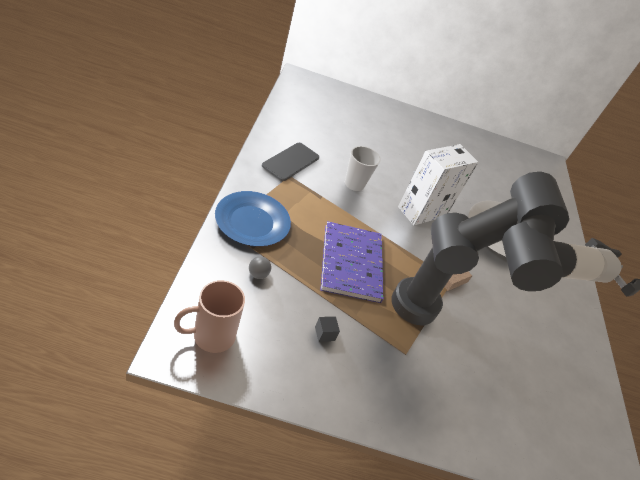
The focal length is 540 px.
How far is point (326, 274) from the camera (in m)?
1.04
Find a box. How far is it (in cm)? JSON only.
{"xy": [437, 183], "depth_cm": 114.5}
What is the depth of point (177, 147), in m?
2.50
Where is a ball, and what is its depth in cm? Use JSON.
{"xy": [260, 267], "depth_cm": 98.8}
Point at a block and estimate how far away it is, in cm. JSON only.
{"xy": [327, 329], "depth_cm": 94.0}
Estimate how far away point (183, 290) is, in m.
0.96
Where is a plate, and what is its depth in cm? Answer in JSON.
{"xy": [252, 218], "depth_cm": 111.2}
